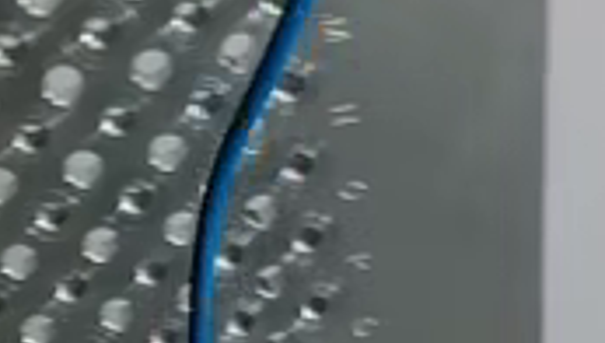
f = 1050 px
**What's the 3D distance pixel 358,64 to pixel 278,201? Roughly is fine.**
4 cm

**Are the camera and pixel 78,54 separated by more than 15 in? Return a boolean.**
False

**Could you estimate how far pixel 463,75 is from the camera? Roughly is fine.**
25 cm

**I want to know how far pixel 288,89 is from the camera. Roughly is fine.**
24 cm

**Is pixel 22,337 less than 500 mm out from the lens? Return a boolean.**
True

